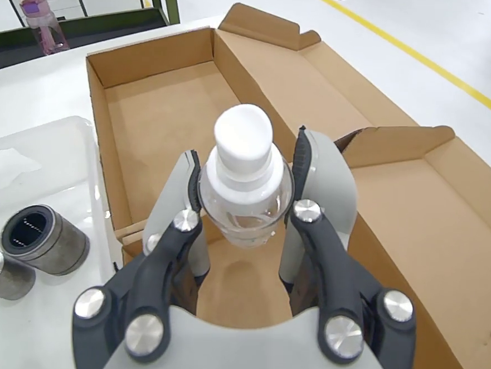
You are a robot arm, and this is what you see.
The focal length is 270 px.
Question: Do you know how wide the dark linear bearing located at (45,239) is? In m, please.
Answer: 0.057 m

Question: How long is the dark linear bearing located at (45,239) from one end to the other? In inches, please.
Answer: 3.2 in

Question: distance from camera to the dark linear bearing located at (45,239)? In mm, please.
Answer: 234 mm

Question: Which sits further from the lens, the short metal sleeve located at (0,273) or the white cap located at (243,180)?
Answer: the short metal sleeve

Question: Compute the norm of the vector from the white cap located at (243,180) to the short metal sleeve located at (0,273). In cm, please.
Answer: 29.7 cm

